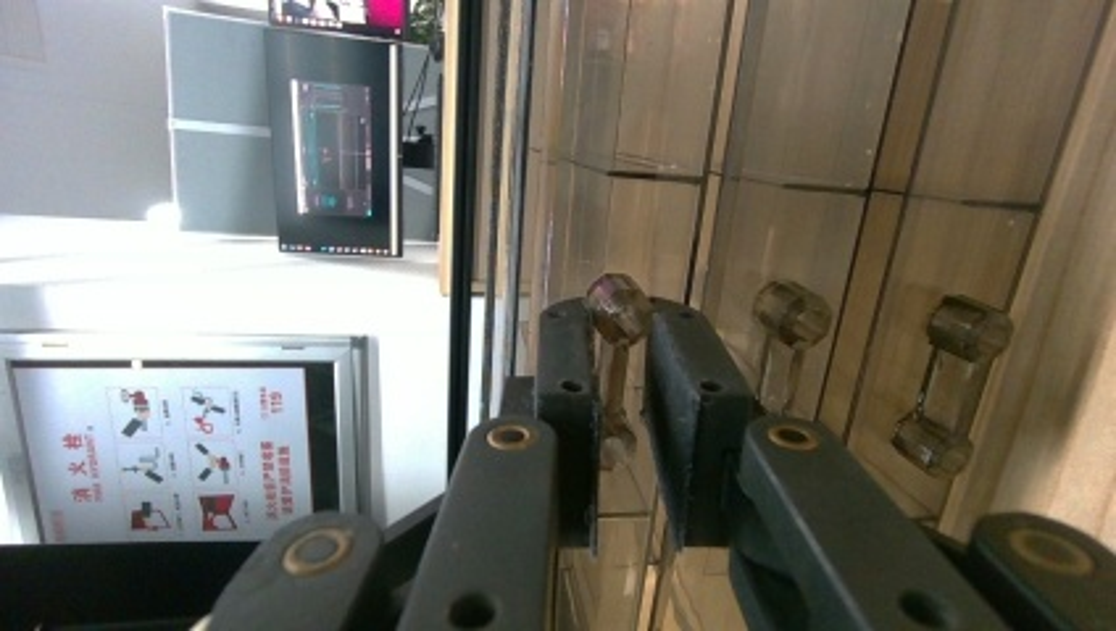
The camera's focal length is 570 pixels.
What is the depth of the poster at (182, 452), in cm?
136.3
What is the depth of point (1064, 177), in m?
0.110
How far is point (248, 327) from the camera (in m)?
1.370
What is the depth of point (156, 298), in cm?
133.4
